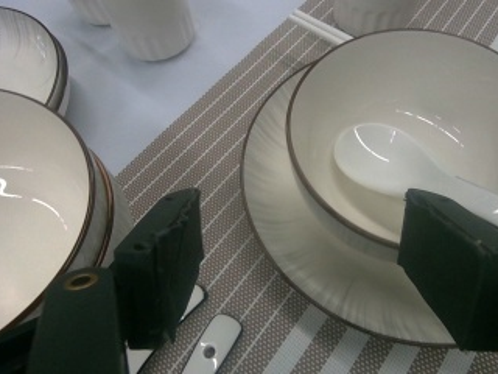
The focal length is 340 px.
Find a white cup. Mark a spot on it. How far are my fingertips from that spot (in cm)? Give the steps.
Where the fingertips would meet: pixel (297, 207), depth ≈ 11.2 cm
White cup: pixel (363, 17), depth ≈ 25.8 cm
Ahead = object depth - fingertip depth = 25.8 - 11.2 = 14.6 cm
Right of the fingertips ≈ 6.2 cm
Down from the fingertips ≈ -13.6 cm
Straight-line distance = sqrt(ahead^2 + right^2 + down^2) = sqrt(14.6^2 + 6.2^2 + (-13.6)^2) = 20.9 cm
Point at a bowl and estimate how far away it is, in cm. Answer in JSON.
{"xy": [417, 81], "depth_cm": 18.1}
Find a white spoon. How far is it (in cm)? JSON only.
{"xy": [382, 159], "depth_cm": 18.0}
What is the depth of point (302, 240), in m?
0.188
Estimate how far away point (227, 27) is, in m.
0.290
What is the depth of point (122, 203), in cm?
15.8
